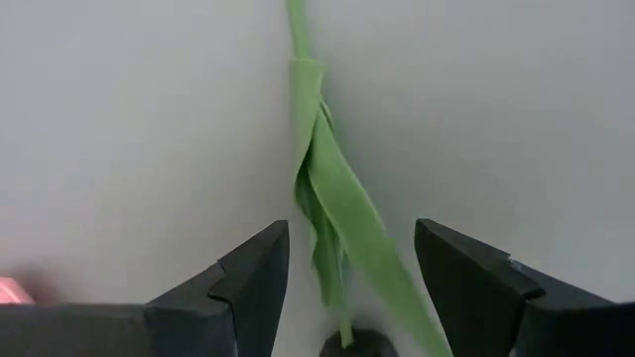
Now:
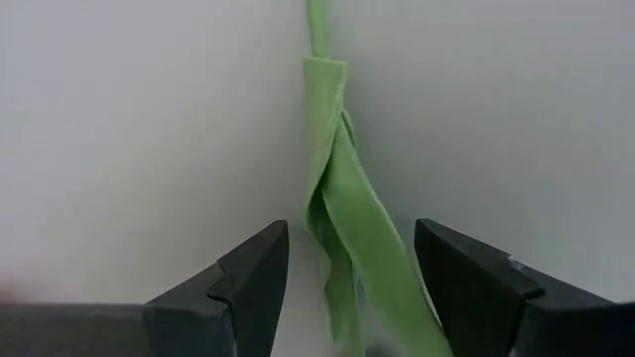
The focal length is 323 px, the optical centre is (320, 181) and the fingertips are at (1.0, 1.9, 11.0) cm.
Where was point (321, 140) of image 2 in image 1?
[303, 127]
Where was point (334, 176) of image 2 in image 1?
[317, 156]
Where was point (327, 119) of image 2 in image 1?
[308, 109]
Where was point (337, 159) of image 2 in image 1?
[318, 142]
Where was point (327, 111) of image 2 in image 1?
[308, 104]
